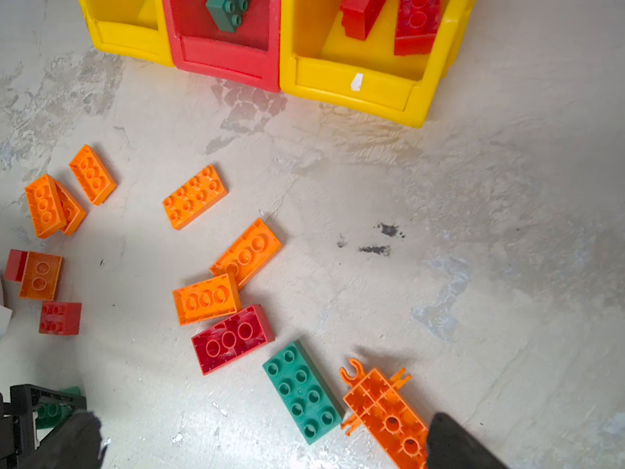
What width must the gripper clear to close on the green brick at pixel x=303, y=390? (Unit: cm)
3.4 centimeters

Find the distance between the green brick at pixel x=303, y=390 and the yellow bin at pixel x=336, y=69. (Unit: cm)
23.0 centimeters

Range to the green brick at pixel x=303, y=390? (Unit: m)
0.253 meters

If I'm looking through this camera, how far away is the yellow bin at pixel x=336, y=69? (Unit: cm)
25.5 centimeters

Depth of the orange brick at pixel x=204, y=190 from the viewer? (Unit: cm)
32.2 centimeters

